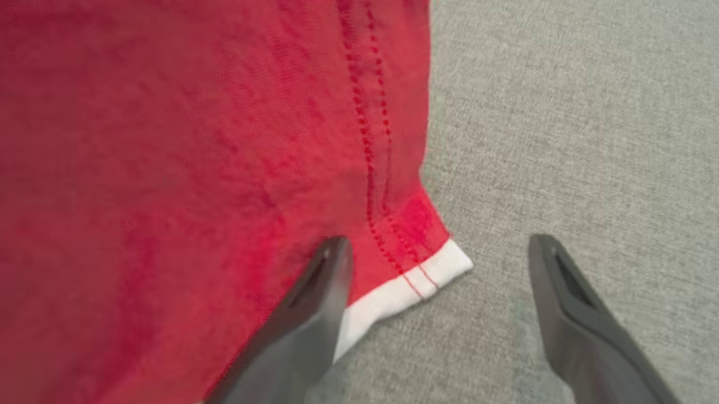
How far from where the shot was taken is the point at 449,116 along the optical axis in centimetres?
15.5

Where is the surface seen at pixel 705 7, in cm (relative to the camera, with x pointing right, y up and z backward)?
(18.2, 10.3, -21.2)

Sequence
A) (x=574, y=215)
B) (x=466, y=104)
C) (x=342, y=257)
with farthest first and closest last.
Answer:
(x=466, y=104) > (x=574, y=215) > (x=342, y=257)

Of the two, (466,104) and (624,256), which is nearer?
(624,256)

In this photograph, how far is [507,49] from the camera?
0.18 metres

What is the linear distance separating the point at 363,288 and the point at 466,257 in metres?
0.03

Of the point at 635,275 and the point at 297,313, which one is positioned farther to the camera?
the point at 635,275

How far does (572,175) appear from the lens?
0.14 meters

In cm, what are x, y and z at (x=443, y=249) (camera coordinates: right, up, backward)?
(2.4, -1.3, -12.2)

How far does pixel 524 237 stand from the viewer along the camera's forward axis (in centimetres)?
12.7

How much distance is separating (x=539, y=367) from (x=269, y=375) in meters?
0.07

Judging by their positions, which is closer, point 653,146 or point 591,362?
point 591,362

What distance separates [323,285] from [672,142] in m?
0.14

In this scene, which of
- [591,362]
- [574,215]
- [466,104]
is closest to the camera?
[591,362]

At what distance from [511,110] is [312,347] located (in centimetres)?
11.3

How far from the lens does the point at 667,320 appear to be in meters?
0.11

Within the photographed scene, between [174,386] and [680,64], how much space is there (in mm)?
216

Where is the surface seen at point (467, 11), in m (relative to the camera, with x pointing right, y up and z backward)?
(0.048, 0.084, -0.194)

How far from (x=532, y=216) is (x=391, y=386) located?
6.5 centimetres

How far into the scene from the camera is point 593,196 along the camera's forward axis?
134 mm

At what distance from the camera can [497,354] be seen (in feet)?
0.36

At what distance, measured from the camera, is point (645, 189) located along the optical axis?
0.445 ft

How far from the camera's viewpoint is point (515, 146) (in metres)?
0.15
